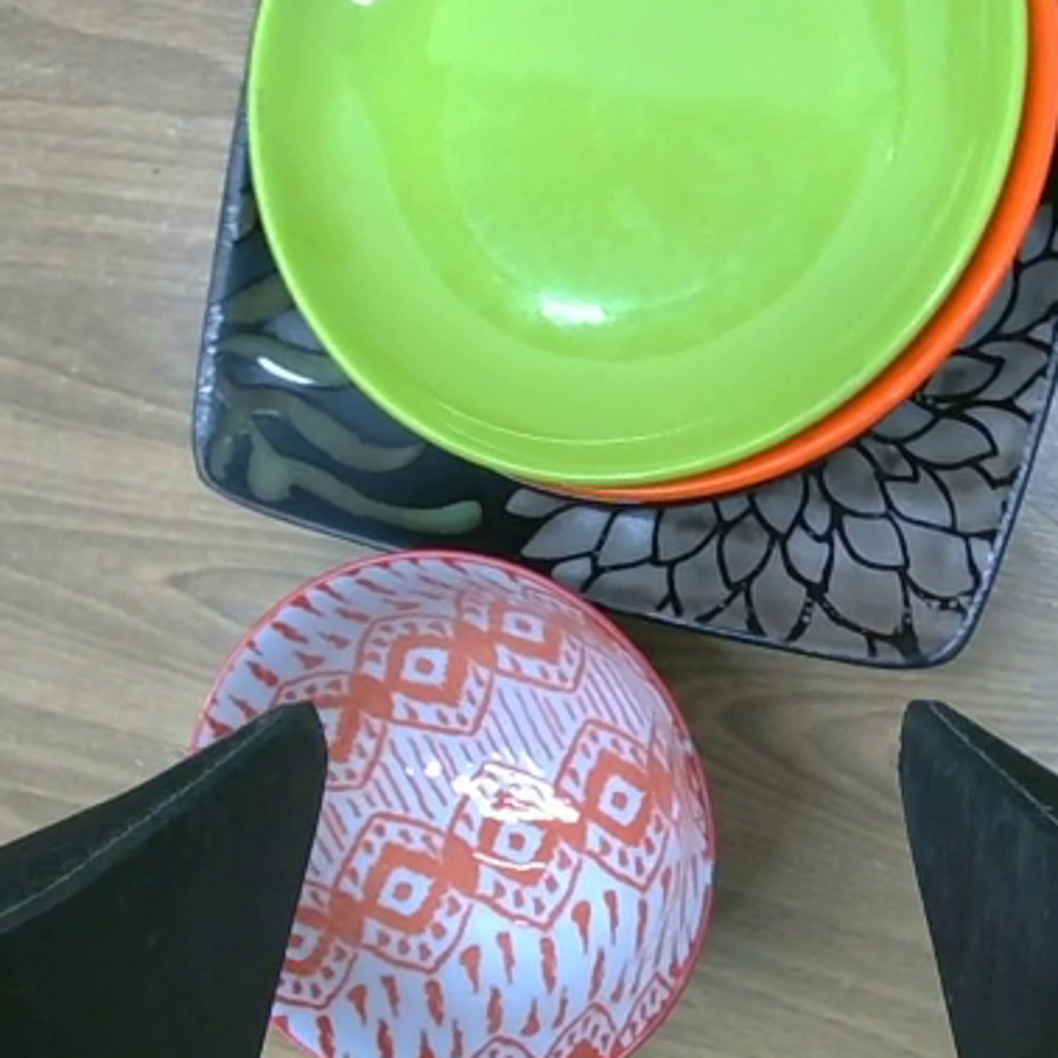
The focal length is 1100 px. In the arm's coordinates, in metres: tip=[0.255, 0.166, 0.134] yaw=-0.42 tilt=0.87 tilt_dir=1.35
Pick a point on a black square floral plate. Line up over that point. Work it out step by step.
Black square floral plate: at (857, 558)
Spot straight below the gripper: (739, 654)
Error right in the picture ≈ 0.029 m
Error up in the picture ≈ 0.023 m
Picture right, in the arm's axes = (cos(yaw), sin(yaw)) = (cos(-0.42), sin(-0.42)) = (0.913, -0.408)
Picture up, in the arm's axes = (-sin(yaw), cos(yaw)) = (0.408, 0.913)
Move = error right × picture right + error up × picture up = 0.029 × (0.913, -0.408) + 0.023 × (0.408, 0.913) = (0.036, 0.009) m
New position = tip + move = (0.255, 0.166) + (0.036, 0.009) = (0.291, 0.175) m
Distance to move = √(0.036² + 0.009²) = 0.037 m
Lined up to begin with (within 0.02 m)? 0.037 ≥ 0.02, so no
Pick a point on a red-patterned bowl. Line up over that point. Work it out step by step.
Red-patterned bowl: at (496, 936)
Spot straight below the gripper: (739, 654)
Error right in the picture ≈ -0.058 m
Error up in the picture ≈ -0.067 m
Picture right, in the arm's axes = (cos(yaw), sin(yaw)) = (cos(-0.42), sin(-0.42)) = (0.913, -0.408)
Picture up, in the arm's axes = (-sin(yaw), cos(yaw)) = (0.408, 0.913)
Move = error right × picture right + error up × picture up = -0.058 × (0.913, -0.408) + (-0.067) × (0.408, 0.913) = (-0.080, -0.038) m
New position = tip + move = (0.255, 0.166) + (-0.080, -0.038) = (0.175, 0.128) m
Distance to move = √((-0.080)² + (-0.038)²) = 0.089 m
Lined up to begin with (within 0.02 m)? 0.089 ≥ 0.02, so no
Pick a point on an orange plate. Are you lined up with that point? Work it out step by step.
Orange plate: at (983, 278)
Spot straight below the gripper: (739, 654)
Error right in the picture ≈ 0.053 m
Error up in the picture ≈ 0.072 m
Picture right, in the arm's axes = (cos(yaw), sin(yaw)) = (cos(-0.42), sin(-0.42)) = (0.913, -0.408)
Picture up, in the arm's axes = (-sin(yaw), cos(yaw)) = (0.408, 0.913)
Move = error right × picture right + error up × picture up = 0.053 × (0.913, -0.408) + 0.072 × (0.408, 0.913) = (0.078, 0.044) m
New position = tip + move = (0.255, 0.166) + (0.078, 0.044) = (0.333, 0.210) m
Distance to move = √(0.078² + 0.044²) = 0.090 m
Lined up (within 0.02 m)? 0.090 ≥ 0.02, so no
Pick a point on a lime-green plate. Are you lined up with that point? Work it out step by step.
Lime-green plate: at (622, 180)
Spot straight below the gripper: (739, 654)
Error right in the picture ≈ -0.014 m
Error up in the picture ≈ 0.099 m
Picture right, in the arm's axes = (cos(yaw), sin(yaw)) = (cos(-0.42), sin(-0.42)) = (0.913, -0.408)
Picture up, in the arm's axes = (-sin(yaw), cos(yaw)) = (0.408, 0.913)
Move = error right × picture right + error up × picture up = -0.014 × (0.913, -0.408) + 0.099 × (0.408, 0.913) = (0.028, 0.096) m
New position = tip + move = (0.255, 0.166) + (0.028, 0.096) = (0.283, 0.262) m
Distance to move = √(0.028² + 0.096²) = 0.100 m
Lined up (within 0.02 m)? 0.100 ≥ 0.02, so no
